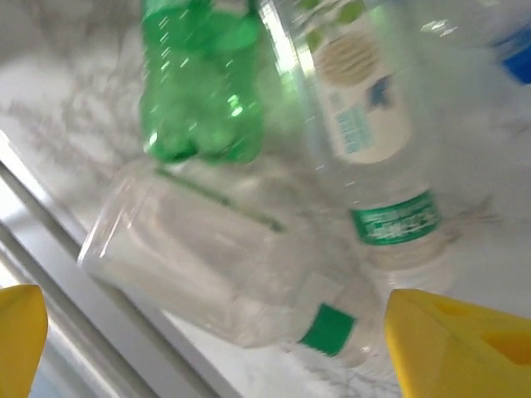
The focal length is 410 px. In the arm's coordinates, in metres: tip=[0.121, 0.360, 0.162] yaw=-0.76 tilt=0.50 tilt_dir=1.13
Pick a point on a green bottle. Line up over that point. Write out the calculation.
Green bottle: pixel (198, 52)
Where the gripper would land: (253, 235)
Error right in the picture ≈ -0.025 m
Error up in the picture ≈ 0.085 m
Picture right, in the arm's axes = (cos(yaw), sin(yaw)) = (cos(-0.76), sin(-0.76)) = (0.725, -0.689)
Picture up, in the arm's axes = (-sin(yaw), cos(yaw)) = (0.689, 0.725)
Move = error right × picture right + error up × picture up = -0.025 × (0.725, -0.689) + 0.085 × (0.689, 0.725) = (0.040, 0.079) m
New position = tip + move = (0.121, 0.360) + (0.040, 0.079) = (0.161, 0.439) m
Distance to move = √(0.040² + 0.079²) = 0.089 m
Lined up before the move (within 0.02 m)? 0.089 ≥ 0.02, so no
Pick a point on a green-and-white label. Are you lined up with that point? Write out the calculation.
Green-and-white label: pixel (360, 105)
Where the gripper would land: (253, 235)
Error right in the picture ≈ 0.047 m
Error up in the picture ≈ 0.058 m
Picture right, in the arm's axes = (cos(yaw), sin(yaw)) = (cos(-0.76), sin(-0.76)) = (0.725, -0.689)
Picture up, in the arm's axes = (-sin(yaw), cos(yaw)) = (0.689, 0.725)
Move = error right × picture right + error up × picture up = 0.047 × (0.725, -0.689) + 0.058 × (0.689, 0.725) = (0.074, 0.010) m
New position = tip + move = (0.121, 0.360) + (0.074, 0.010) = (0.195, 0.370) m
Distance to move = √(0.074² + 0.010²) = 0.075 m
Lined up (within 0.02 m)? 0.075 ≥ 0.02, so no
